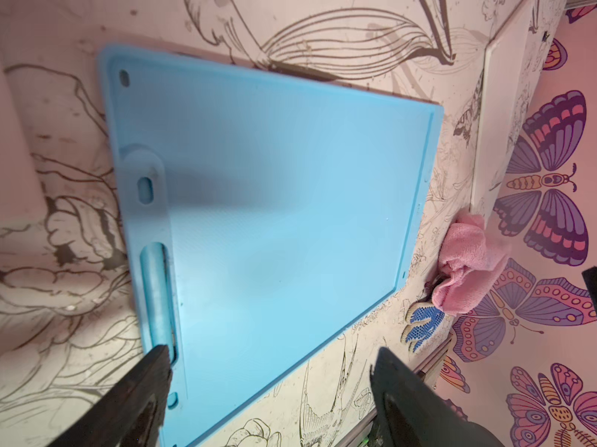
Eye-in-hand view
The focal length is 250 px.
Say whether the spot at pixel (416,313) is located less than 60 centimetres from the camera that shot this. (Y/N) Y.
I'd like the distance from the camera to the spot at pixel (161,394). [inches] 3.1 inches, roughly.
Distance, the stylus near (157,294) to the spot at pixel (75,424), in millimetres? Best guess: 55 millimetres.
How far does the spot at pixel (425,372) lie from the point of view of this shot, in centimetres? It's about 57.0 centimetres away.
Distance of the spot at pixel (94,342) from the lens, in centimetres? The depth is 9.4 centimetres.
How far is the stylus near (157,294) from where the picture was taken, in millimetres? Roughly 106 millimetres from the viewpoint.
